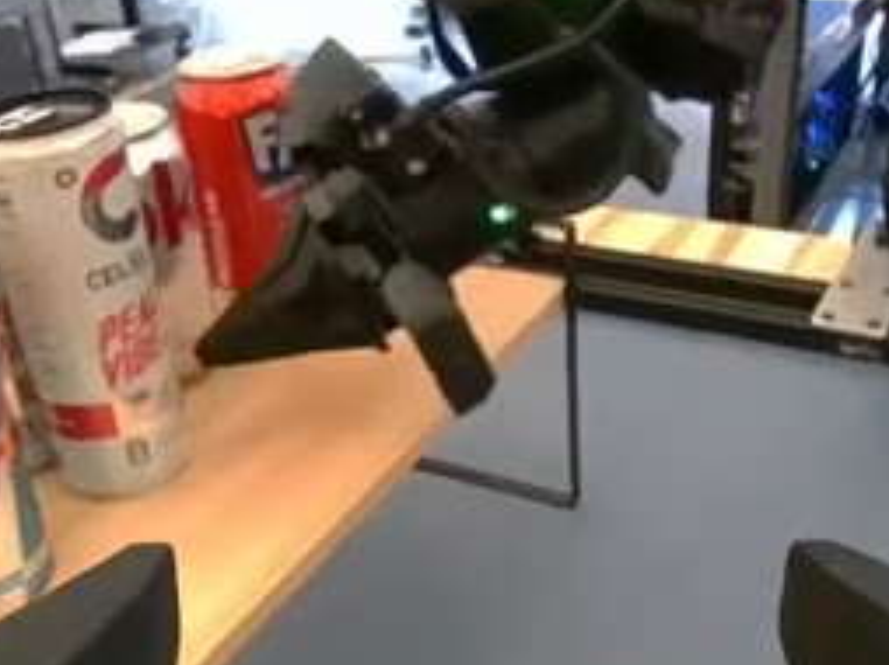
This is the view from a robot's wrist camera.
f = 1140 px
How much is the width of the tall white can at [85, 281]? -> Around 50 mm, I'd say.
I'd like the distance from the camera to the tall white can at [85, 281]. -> 403 mm.
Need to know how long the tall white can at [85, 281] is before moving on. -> 153 mm end to end.
